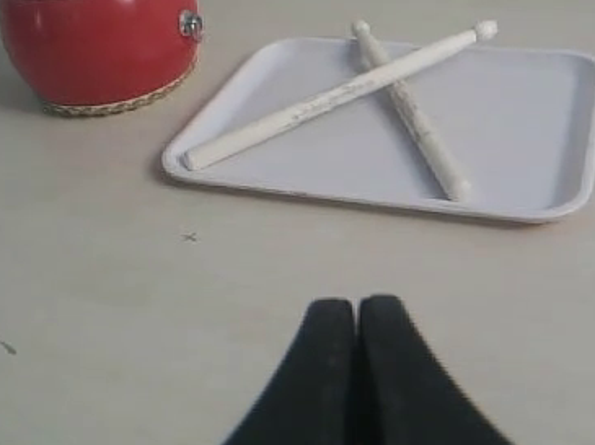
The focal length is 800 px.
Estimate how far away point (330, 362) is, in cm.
9.5
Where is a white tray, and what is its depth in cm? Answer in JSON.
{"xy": [519, 113], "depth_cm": 52.8}
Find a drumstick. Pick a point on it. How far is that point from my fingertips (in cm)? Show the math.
Where the fingertips would meet: at (351, 360), depth ≈ 12.0 cm
Drumstick: at (421, 59), depth ≈ 54.9 cm
Ahead = object depth - fingertip depth = 54.9 - 12.0 = 42.9 cm
Right of the fingertips ≈ 5.4 cm
Down from the fingertips ≈ -8.5 cm
Distance = √(ahead² + right² + down²) = √(42.9² + 5.4² + (-8.5)²) = 44.1 cm
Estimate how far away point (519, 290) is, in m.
0.394
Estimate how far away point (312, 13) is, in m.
0.715
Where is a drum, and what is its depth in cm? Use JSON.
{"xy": [100, 20], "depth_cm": 54.5}
